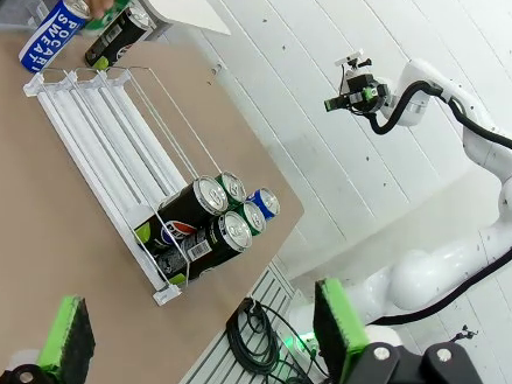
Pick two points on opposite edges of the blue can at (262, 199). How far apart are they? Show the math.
Physical size ~ 4.9 cm
Edges: (255, 191), (276, 214)
Size in pixels = sqrt((276 - 255)**2 + (214 - 191)**2) = 31 px
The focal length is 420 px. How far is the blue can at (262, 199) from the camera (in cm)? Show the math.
Distance from the camera = focal length * physical size / size in pixels = 420 * 4.9 / 31 = 66.4 cm
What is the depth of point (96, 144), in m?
0.641
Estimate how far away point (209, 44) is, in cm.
224.9
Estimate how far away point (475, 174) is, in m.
1.787
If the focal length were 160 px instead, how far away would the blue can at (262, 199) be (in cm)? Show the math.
Distance from the camera = focal length * physical size / size in pixels = 160 * 4.9 / 31 = 25.3 cm
